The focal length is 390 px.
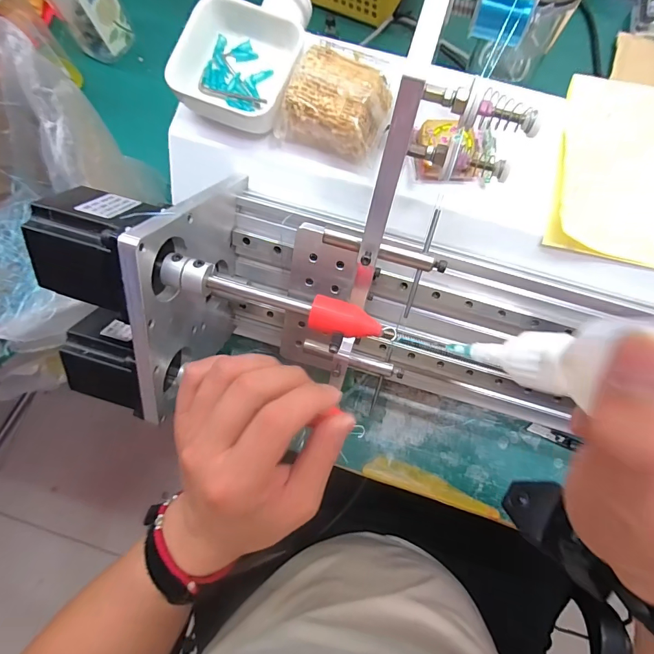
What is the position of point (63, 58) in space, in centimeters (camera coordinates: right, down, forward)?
(-29.4, -30.0, 46.4)

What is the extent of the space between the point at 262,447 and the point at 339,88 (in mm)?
231

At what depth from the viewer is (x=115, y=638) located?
0.31 m

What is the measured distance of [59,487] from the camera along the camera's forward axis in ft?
4.05

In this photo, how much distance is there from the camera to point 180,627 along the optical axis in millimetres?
334

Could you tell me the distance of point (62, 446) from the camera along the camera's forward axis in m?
1.21

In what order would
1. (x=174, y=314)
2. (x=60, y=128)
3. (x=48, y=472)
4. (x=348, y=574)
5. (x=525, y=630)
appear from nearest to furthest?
(x=174, y=314), (x=60, y=128), (x=348, y=574), (x=525, y=630), (x=48, y=472)

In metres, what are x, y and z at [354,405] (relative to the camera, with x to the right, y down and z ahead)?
(0.028, 0.079, 0.390)

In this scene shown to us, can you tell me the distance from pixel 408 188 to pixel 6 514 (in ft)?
5.07

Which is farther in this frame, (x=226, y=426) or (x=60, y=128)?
(x=60, y=128)

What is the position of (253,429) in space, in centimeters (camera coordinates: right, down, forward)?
(-3.7, 5.3, 20.0)

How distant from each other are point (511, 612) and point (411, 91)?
64.9 centimetres

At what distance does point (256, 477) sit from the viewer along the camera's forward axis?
0.20 m

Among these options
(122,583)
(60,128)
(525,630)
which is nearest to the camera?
(60,128)

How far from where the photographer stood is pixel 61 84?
30.9cm

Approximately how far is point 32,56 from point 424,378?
379 millimetres

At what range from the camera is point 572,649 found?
18.30 inches

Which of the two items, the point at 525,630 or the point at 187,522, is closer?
the point at 187,522

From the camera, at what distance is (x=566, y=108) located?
301 millimetres

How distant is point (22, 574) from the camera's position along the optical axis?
121.7cm

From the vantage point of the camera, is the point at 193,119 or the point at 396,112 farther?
the point at 193,119

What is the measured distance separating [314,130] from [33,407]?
141.2 centimetres
